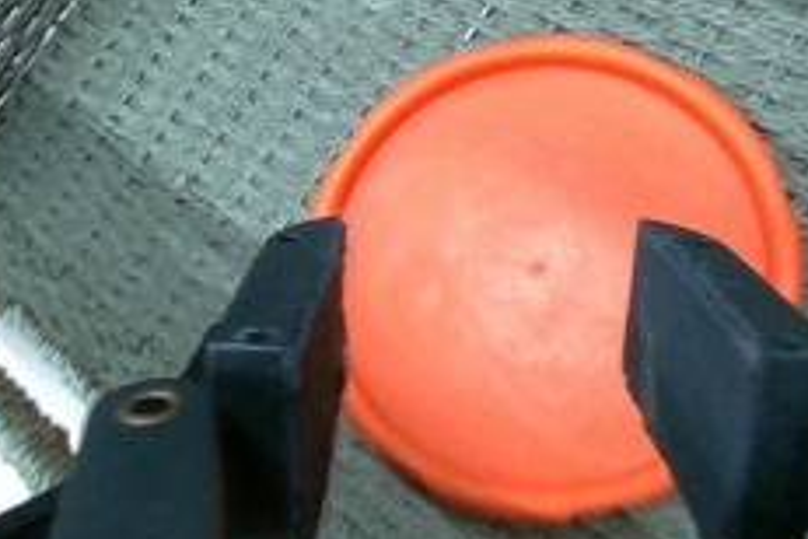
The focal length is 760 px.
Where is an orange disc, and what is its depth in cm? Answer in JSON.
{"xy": [557, 264], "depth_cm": 23.1}
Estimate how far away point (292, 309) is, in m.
0.077
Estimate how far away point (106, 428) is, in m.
0.064
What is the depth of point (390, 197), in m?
0.254
